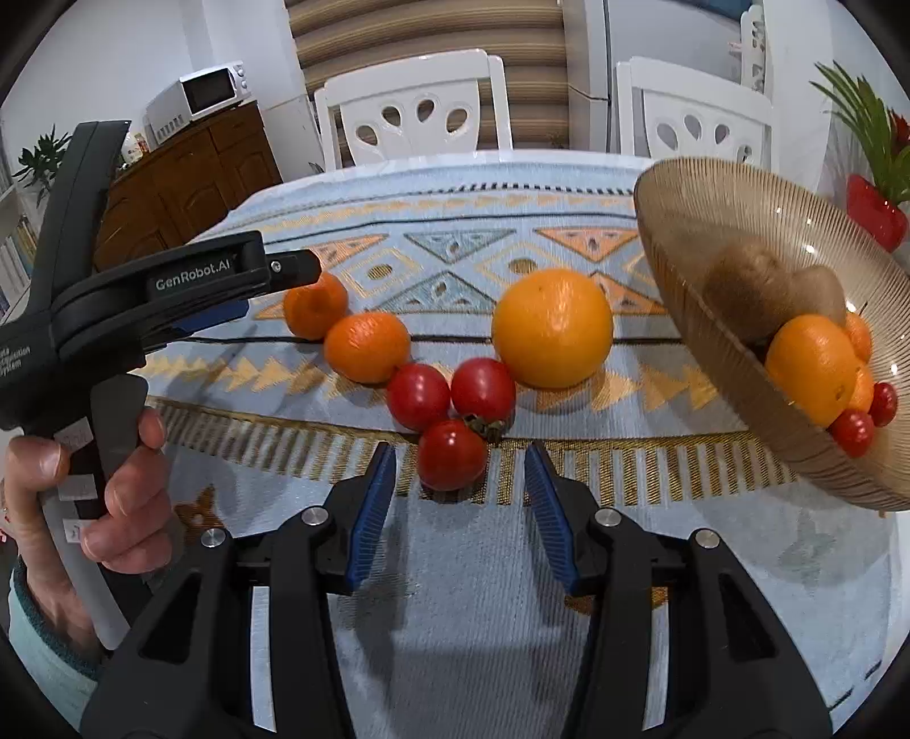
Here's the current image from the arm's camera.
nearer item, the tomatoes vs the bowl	tomatoes
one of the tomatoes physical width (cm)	2.7
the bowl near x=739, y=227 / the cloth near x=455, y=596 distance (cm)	30.7
